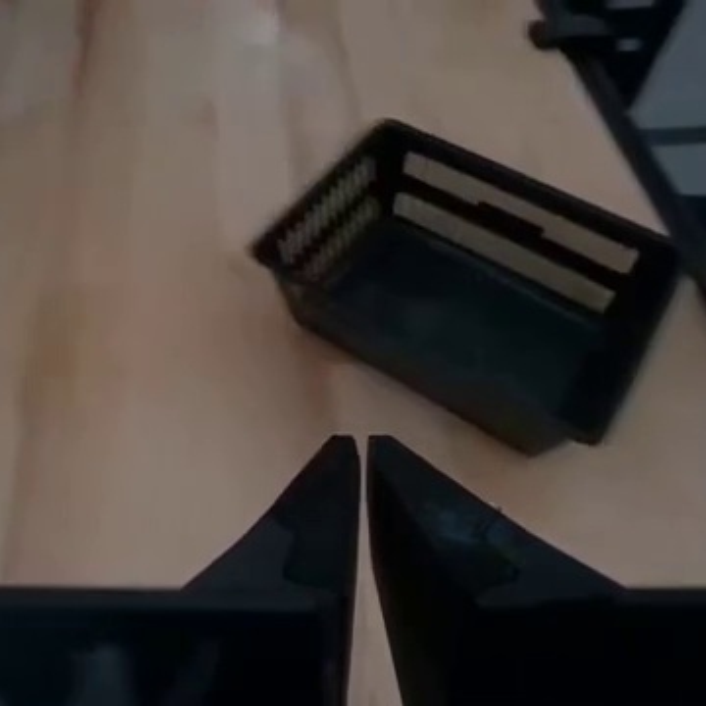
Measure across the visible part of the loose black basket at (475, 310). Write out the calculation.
Physical size ≈ 11.3 cm
Edge pixels: (407, 384), (514, 170)
Apparent size = √((514 - 407)² + (384 - 170)²) = 239 px
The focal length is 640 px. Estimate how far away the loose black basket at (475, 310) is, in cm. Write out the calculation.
Distance from the camera = focal length · physical size / apparent size = 640 · 11.3 / 239 = 30.3 cm
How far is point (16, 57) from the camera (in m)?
0.433
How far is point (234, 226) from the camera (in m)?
0.348
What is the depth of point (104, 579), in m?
0.244
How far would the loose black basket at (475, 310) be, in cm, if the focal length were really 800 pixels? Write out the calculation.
Distance from the camera = focal length · physical size / apparent size = 800 · 11.3 / 239 = 37.8 cm
